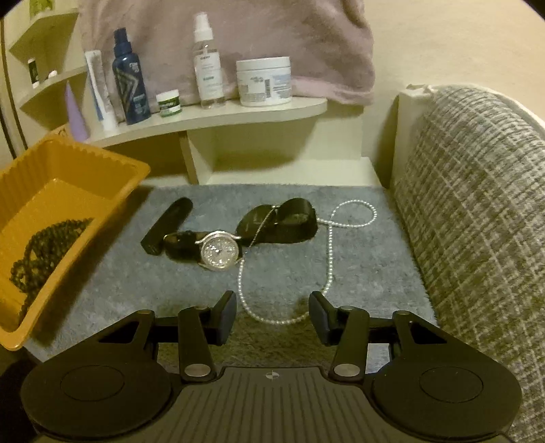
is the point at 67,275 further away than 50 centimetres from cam Nope.
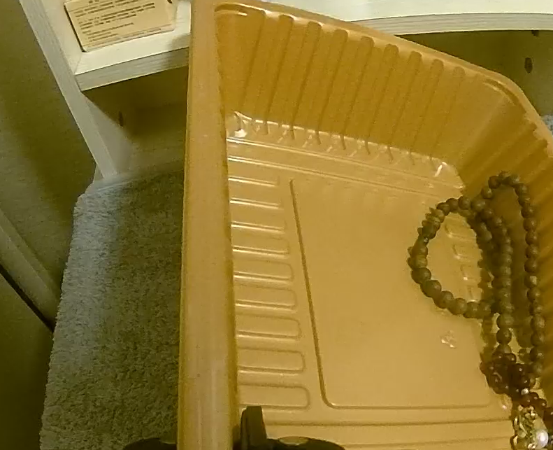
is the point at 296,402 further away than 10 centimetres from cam Yep.
